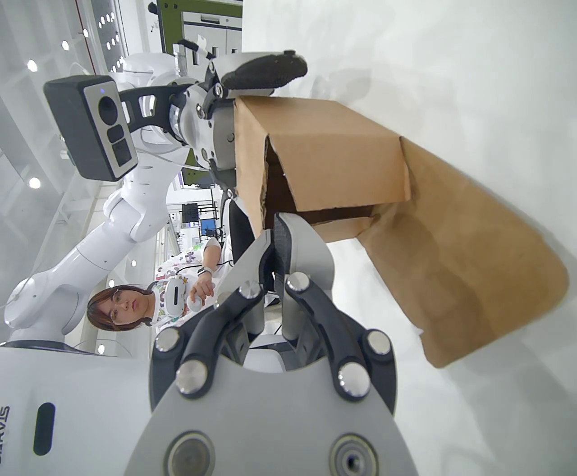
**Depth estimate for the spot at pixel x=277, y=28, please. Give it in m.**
0.250 m

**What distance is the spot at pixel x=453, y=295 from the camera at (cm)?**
9.9 cm

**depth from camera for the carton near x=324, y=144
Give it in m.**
0.105 m

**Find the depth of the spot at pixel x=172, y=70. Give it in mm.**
223 mm

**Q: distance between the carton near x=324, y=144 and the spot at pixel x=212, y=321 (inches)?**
3.6 in

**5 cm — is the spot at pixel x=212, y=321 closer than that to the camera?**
no

